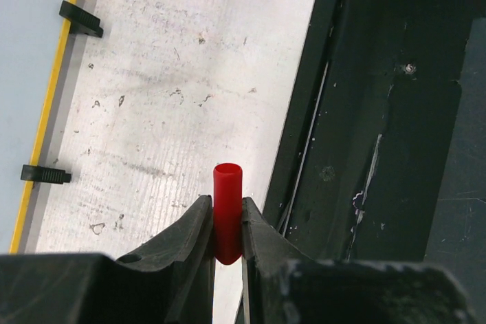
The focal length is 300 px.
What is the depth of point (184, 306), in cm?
6.5
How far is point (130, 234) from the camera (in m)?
0.278
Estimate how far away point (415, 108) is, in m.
0.289
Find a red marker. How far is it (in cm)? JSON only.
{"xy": [227, 172], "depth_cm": 10.8}
